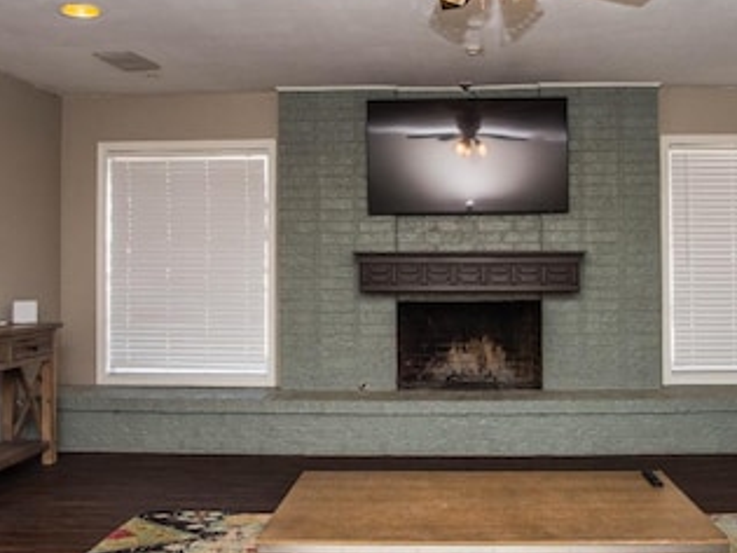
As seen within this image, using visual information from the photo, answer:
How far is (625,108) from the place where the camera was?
5.00 metres

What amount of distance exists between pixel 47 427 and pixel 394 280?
2.31 meters

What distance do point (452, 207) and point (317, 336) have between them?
127 centimetres

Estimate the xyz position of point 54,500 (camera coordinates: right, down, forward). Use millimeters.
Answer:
(-1589, 1140, 4153)

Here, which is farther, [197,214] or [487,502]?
[197,214]

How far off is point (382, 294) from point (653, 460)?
6.64 ft

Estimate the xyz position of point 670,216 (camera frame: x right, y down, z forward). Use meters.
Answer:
(2.11, -0.42, 5.13)

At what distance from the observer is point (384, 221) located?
17.1ft

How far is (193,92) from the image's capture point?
18.0ft

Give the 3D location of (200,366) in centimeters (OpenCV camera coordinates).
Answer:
(-117, 63, 557)

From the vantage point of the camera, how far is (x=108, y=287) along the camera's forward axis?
18.5ft

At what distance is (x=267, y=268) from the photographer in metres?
5.47

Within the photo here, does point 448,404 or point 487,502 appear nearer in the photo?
point 487,502

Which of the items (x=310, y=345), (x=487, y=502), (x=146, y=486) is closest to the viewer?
(x=487, y=502)

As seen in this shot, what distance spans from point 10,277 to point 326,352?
204 centimetres

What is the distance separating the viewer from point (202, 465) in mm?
4779

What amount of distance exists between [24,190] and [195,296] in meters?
1.28

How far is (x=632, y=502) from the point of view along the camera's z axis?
2401 mm

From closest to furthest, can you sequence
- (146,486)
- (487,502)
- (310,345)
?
1. (487,502)
2. (146,486)
3. (310,345)

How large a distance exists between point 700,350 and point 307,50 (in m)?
3.30

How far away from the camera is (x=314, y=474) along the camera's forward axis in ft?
9.44

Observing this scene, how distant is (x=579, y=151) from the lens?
5028 millimetres
